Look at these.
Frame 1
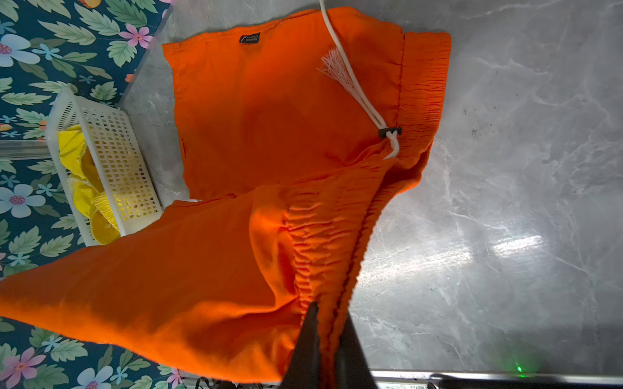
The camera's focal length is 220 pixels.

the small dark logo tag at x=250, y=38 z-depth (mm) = 338
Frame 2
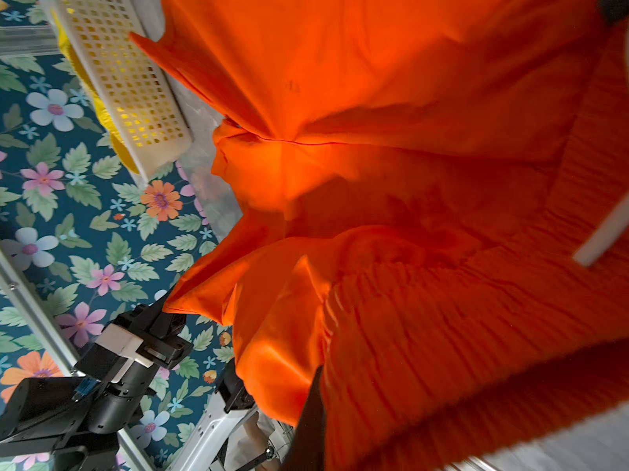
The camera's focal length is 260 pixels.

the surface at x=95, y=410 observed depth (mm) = 371
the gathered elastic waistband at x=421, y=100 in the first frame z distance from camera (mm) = 245
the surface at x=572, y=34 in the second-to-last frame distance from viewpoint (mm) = 191
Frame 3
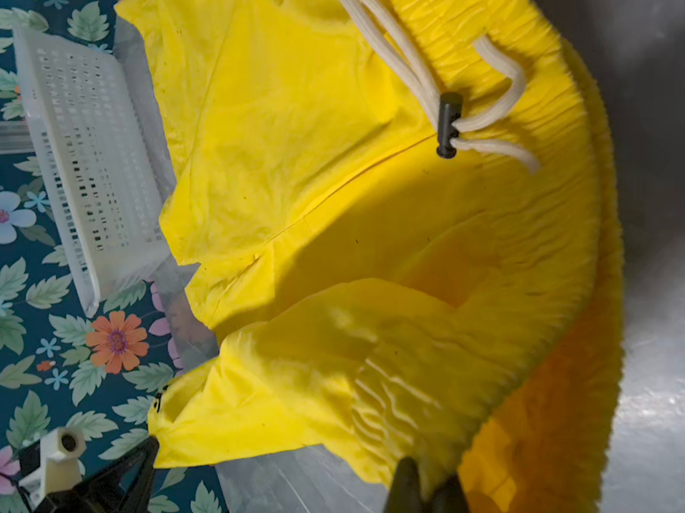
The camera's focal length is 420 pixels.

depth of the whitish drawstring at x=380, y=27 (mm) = 171
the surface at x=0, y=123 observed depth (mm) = 841
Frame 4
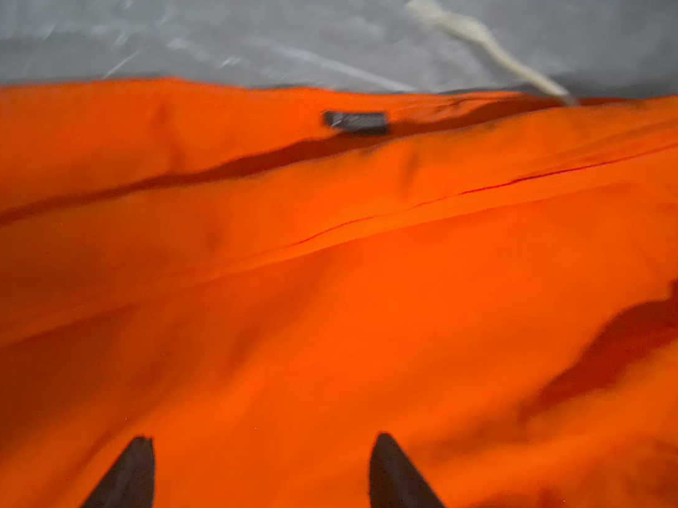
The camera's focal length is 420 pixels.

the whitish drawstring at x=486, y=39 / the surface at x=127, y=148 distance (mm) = 249
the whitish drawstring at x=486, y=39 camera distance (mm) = 298
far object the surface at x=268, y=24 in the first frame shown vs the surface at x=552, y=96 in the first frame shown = surface at x=268, y=24 in the first frame shown
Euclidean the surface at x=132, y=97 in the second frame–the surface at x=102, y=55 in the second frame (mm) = 60
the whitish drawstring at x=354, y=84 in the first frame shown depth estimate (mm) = 269
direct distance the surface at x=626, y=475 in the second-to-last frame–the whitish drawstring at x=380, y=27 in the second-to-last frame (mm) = 202
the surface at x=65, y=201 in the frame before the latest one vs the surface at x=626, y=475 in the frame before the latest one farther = surface at x=65, y=201 in the frame before the latest one
